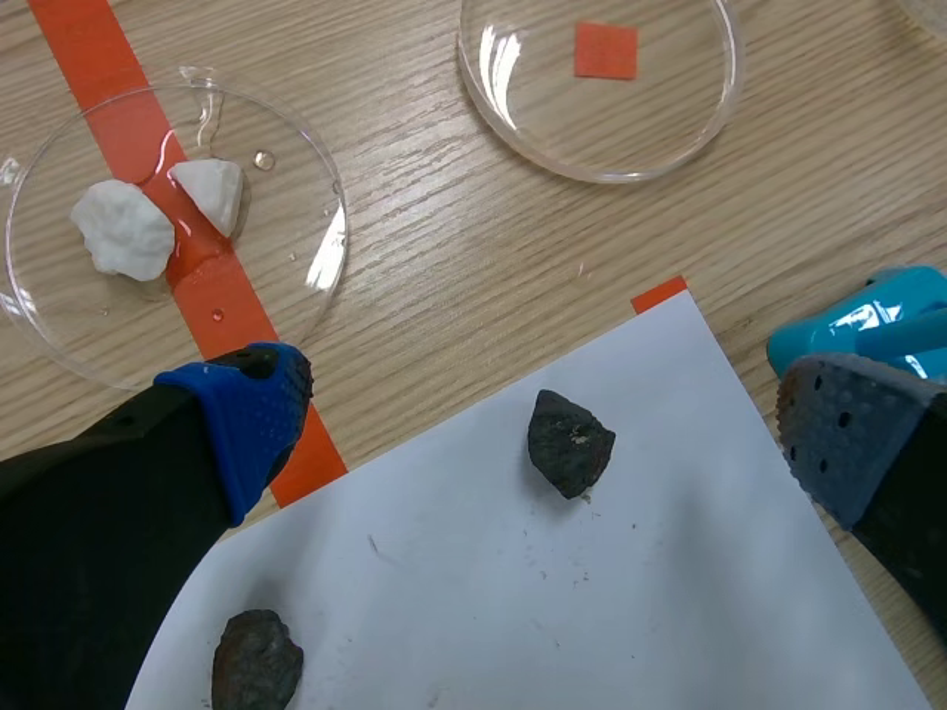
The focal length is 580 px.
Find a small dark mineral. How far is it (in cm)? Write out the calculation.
Pixel: (570, 444)
Opposite edges: (533, 415), (599, 474)
Apparent size = √((599 - 533)² + (474 - 415)²) = 89 px
True size ≈ 2.4 cm
Distance = focal length · true size / apparent size = 580 · 2.4 / 89 = 15.6 cm
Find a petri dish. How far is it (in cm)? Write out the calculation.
Pixel: (586, 129)
Opposite edges: (469, 91), (739, 91)
Apparent size = 739 - 469 = 270 px
True size ≈ 9.2 cm
Distance = focal length · true size / apparent size = 580 · 9.2 / 270 = 19.8 cm
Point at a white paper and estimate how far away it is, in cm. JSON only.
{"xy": [696, 587], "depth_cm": 16.6}
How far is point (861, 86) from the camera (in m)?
0.205
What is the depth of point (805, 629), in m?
0.168
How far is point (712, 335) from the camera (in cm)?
18.0
